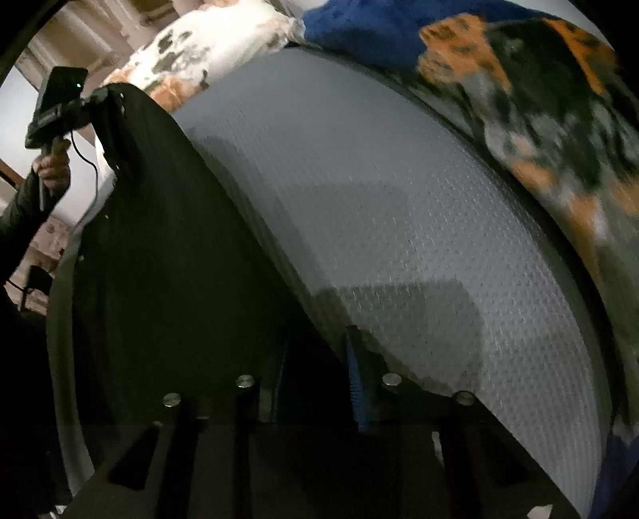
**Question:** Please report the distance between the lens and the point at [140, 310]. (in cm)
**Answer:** 15.9 centimetres

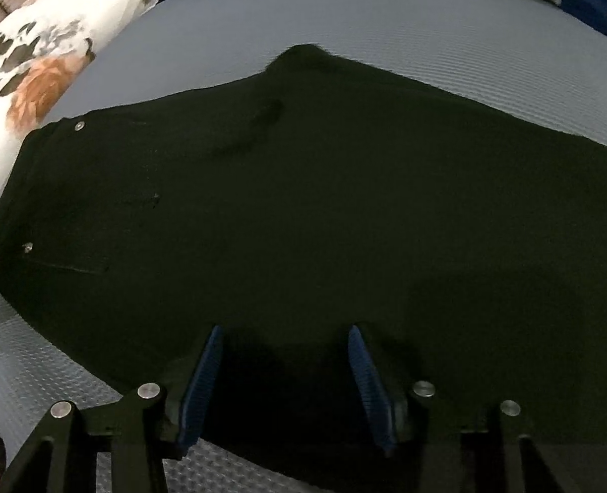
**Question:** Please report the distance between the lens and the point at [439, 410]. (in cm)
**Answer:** 6.7 centimetres

